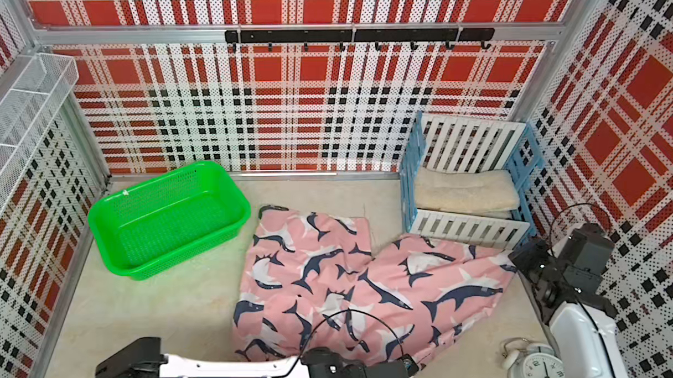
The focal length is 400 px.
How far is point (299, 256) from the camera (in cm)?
105.1
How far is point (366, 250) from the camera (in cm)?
105.6
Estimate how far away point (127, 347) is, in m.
0.458
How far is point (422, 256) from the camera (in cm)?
97.6
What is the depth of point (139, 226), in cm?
111.5
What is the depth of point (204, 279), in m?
1.023
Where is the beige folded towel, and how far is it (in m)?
(448, 193), 1.100 m
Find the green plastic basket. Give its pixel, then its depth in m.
(151, 228), 1.110 m
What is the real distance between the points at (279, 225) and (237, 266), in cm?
16.6
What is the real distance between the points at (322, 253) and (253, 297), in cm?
21.8
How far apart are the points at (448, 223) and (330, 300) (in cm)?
36.6
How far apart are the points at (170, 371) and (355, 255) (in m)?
0.696
